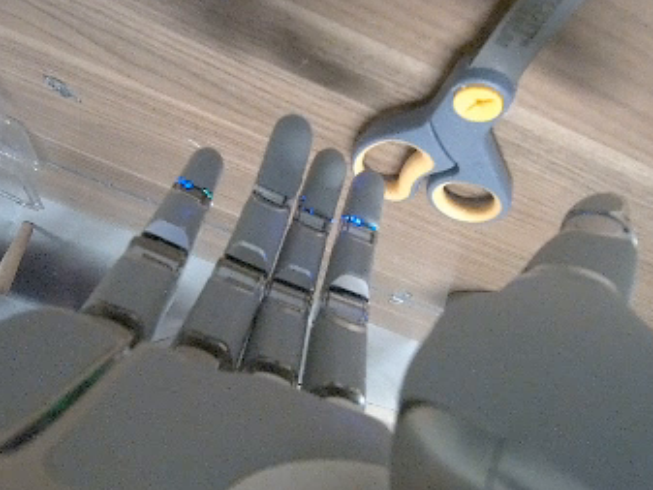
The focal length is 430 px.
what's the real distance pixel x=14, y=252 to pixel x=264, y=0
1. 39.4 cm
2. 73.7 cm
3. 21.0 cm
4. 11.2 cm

2

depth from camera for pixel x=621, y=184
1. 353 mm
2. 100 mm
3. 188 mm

3

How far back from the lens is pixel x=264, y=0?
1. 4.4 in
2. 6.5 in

2

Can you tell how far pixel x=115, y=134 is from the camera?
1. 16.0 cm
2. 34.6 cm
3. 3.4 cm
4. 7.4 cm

2

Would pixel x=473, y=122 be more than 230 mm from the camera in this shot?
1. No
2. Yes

1

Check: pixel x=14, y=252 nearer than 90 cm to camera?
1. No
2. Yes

2

